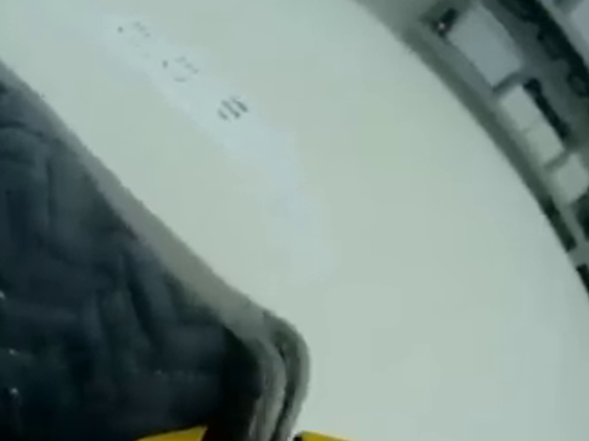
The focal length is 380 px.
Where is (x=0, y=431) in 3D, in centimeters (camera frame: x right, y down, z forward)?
(-7.5, 5.4, 6.6)

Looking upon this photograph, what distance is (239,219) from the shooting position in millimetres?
174

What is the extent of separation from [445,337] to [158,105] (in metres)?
0.220

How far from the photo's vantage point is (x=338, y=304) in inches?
7.23

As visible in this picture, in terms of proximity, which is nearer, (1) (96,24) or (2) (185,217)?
(2) (185,217)

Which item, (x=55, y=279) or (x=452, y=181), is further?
(x=452, y=181)

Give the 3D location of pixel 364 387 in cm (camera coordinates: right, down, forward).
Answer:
(3.5, 7.7, 16.6)

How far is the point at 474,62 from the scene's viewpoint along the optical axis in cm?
172.9

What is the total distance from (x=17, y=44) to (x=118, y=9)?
0.084m

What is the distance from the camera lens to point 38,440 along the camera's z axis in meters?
0.072

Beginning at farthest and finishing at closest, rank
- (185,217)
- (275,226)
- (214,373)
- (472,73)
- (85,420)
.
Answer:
(472,73) → (275,226) → (185,217) → (214,373) → (85,420)

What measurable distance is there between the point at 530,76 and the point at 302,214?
2.410m

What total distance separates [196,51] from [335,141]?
0.113 meters

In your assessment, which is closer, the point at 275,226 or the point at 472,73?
the point at 275,226

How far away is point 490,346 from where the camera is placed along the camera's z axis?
0.869 ft

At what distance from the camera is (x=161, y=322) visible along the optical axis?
116mm

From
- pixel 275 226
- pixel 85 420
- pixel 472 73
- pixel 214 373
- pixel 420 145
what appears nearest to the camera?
pixel 85 420

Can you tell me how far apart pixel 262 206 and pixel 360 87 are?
22.8 centimetres

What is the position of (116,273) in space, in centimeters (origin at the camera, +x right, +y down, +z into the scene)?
(-5.8, 1.7, 11.5)

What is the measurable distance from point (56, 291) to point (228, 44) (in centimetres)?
22.4

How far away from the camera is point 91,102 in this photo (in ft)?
0.519

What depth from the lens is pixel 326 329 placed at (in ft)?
0.559

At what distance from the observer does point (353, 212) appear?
23.3 cm
